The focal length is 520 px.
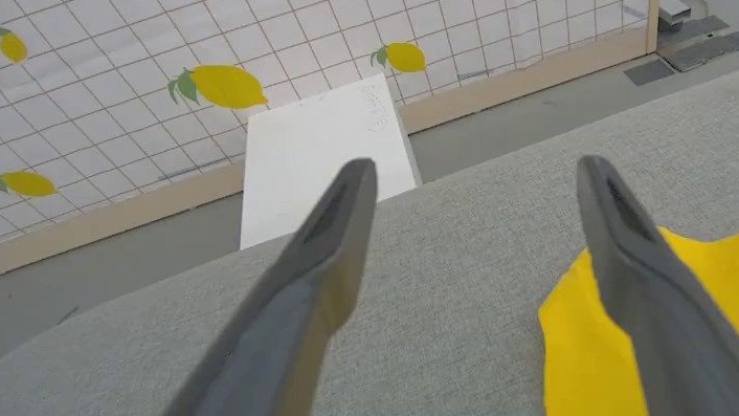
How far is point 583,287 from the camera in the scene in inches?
8.83

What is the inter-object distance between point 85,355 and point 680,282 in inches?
13.59

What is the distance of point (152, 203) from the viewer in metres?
0.928

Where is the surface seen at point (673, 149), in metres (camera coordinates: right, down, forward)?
(0.179, -0.033, 0.276)

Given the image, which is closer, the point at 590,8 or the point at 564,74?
the point at 590,8

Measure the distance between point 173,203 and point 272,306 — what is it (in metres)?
0.914

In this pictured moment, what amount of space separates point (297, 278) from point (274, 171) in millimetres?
662

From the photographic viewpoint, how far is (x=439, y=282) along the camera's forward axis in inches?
10.75

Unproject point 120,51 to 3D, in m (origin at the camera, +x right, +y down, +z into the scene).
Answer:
(-0.329, -0.210, 0.717)

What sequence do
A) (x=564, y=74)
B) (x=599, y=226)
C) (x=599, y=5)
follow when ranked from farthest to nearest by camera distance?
(x=564, y=74) > (x=599, y=5) > (x=599, y=226)

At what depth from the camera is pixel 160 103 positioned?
78.5 centimetres

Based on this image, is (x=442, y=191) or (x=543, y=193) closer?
(x=543, y=193)

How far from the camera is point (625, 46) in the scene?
813mm

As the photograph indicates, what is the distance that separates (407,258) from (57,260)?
0.900m

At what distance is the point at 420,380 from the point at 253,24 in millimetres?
599

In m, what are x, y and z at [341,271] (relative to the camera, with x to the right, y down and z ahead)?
(-0.004, 0.010, 0.087)

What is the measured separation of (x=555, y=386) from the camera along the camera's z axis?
0.685 feet

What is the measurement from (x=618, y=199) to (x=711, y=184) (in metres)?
0.207

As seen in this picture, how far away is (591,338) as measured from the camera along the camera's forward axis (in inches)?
8.28

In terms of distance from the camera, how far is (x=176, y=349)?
0.310 metres

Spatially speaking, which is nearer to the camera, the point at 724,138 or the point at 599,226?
the point at 599,226

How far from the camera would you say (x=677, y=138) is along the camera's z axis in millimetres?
281

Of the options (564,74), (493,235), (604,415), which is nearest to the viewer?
(604,415)
